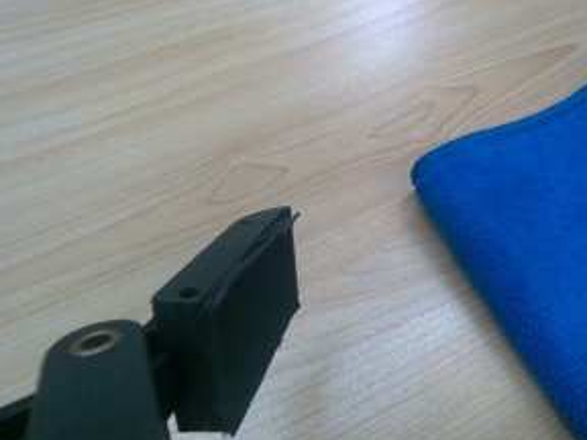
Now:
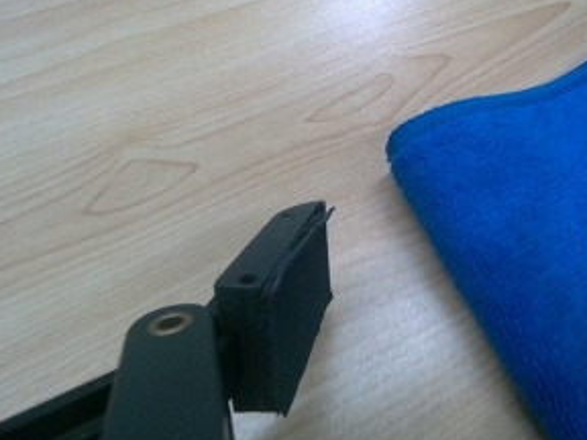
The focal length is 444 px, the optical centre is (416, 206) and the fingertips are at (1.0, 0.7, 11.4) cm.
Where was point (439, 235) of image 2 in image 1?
[454, 240]
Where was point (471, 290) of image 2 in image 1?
[481, 281]
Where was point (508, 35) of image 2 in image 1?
[526, 71]
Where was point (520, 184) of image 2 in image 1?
[516, 199]
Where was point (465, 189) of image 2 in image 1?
[473, 204]
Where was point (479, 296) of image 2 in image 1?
[487, 285]
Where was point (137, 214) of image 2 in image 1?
[245, 205]
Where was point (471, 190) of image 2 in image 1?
[478, 205]
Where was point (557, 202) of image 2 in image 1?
[544, 213]
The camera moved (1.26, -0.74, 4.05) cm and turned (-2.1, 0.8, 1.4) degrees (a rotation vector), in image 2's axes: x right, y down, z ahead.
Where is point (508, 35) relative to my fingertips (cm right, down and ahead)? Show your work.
Same point in image 1: (526, 71)
Lens distortion: small
Corrected for the turn = (526, 71) rotated by (2.1, -0.8, -1.4) degrees = (517, 51)
Shift in y = 51 − 35 = 16 px
Pixels from centre = 51 − 206 = -155 px
Depth = (focal length × move down − pixels from centre × move ahead) ÷ shift = (444 × (-0.74) − (-155) × 4.05) ÷ 16 = (-328.56 − (-627.75)) ÷ 16 = 299.19 ÷ 16 = 18.7 cm
Right of the camera = (x − centre x) × depth ÷ focal length = (508 − 416) × 18.7 ÷ 444 = 3.9 cm
Down from the camera = (y − centre y) × depth ÷ focal length = (35 − 206) × 18.7 ÷ 444 = -7.2 cm
From the fingertips = (right, down, depth) − fingertips = (3.9, -7.2, 18.7) − (1.0, 0.7, 11.4) = (2.9, -7.9, 7.3) cm
Between the fingers? no
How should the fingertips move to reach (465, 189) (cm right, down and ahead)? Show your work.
Same point in image 1: (473, 204)
Lens distortion: small
Corrected for the turn = (473, 204) rotated by (2.1, -0.8, -1.4) degrees = (466, 186)
Shift in y = 186 − 189 = -3 px, too small to triangulate
Depth by eye ≈ 12.4 cm
Right of the camera = (x − centre x) × depth ÷ focal length = (465 − 416) × 12.4 ÷ 444 = 1.4 cm
Down from the camera = (y − centre y) × depth ÷ focal length = (189 − 206) × 12.4 ÷ 444 = -0.5 cm
From the fingertips = (right, down, depth) − fingertips = (1.4, -0.5, 12.4) − (1.0, 0.7, 11.4) = (0.4, -1.2, 1.0) cm
Between the fingers? maybe
